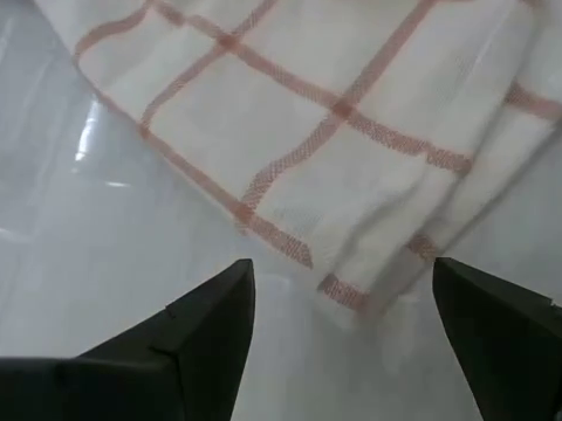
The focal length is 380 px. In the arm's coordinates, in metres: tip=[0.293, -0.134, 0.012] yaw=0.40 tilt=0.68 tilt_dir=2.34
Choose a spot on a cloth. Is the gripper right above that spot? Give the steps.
Cloth: pixel (353, 116)
Spot straight below the gripper: (353, 286)
Gap right in the picture ≈ 0.001 m
Gap up in the picture ≈ 0.065 m
Picture right, in the arm's axes = (cos(yaw), sin(yaw)) = (cos(0.40), sin(0.40)) = (0.921, 0.389)
Picture up, in the arm's axes = (-sin(yaw), cos(yaw)) = (-0.389, 0.921)
Move = gap right × picture right + gap up × picture up = 0.001 × (0.921, 0.389) + 0.065 × (-0.389, 0.921) = (-0.024, 0.060) m
Target = tip + move = (0.293, -0.134) + (-0.024, 0.060) = (0.269, -0.074) m
Length of the move = √((-0.024)² + 0.060²) = 0.065 m
Lined up (within 0.02 m)? 0.065 ≥ 0.02, so no
